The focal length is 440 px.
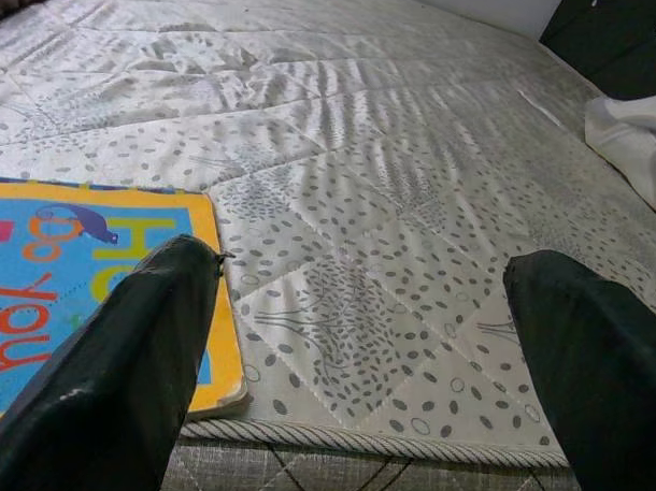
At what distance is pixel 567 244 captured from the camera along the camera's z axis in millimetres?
458

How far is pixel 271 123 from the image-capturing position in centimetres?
45.3

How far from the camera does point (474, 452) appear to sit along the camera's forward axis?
243 mm

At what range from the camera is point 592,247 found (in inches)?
18.53

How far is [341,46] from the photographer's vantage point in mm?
729

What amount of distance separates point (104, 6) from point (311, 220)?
0.433m

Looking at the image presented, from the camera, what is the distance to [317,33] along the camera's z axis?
738 millimetres

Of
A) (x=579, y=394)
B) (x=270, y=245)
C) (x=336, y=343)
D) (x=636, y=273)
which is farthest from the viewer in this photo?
(x=636, y=273)

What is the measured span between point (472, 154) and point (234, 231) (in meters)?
0.366

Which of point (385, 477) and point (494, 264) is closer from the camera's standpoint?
point (385, 477)

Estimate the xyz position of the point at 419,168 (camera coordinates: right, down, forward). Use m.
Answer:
(0.100, -0.084, 0.479)

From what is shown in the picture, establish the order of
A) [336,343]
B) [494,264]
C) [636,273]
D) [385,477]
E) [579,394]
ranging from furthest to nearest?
[636,273] > [494,264] > [336,343] > [385,477] > [579,394]

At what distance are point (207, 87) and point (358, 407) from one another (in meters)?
0.375

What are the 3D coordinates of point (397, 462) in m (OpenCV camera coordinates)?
(0.036, 0.113, 0.229)

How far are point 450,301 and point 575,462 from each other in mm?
257

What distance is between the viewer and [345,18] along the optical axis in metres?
0.877

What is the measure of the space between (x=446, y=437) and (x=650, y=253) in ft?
1.384

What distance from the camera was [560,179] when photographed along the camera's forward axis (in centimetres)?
59.7

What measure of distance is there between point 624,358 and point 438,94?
0.703 m

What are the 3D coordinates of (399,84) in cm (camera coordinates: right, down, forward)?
(11.0, -24.8, 67.4)

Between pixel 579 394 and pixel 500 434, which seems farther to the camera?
pixel 500 434

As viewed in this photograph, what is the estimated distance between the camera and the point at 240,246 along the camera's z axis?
12.08 inches

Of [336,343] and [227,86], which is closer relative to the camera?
[336,343]
